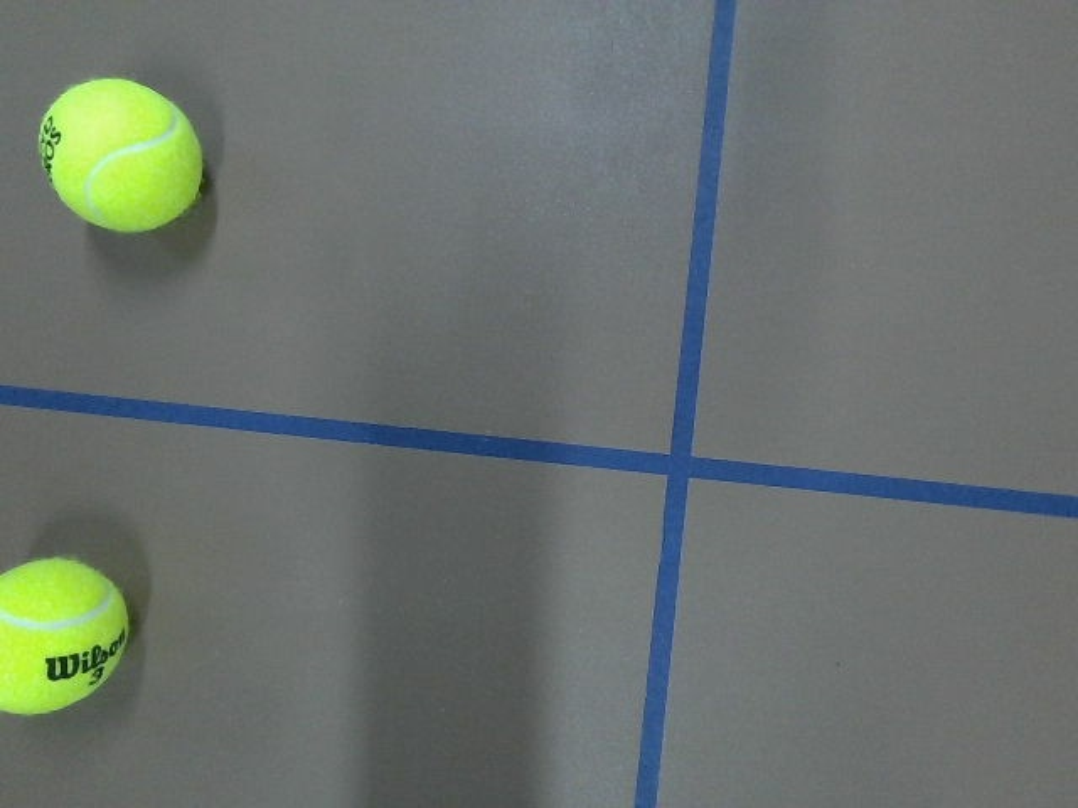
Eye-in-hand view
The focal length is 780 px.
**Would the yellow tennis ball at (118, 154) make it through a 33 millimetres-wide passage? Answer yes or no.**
No.

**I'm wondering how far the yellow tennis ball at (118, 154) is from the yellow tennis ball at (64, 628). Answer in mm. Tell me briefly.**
208 millimetres or so.

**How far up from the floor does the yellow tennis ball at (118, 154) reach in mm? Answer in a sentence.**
It stands 65 millimetres high.

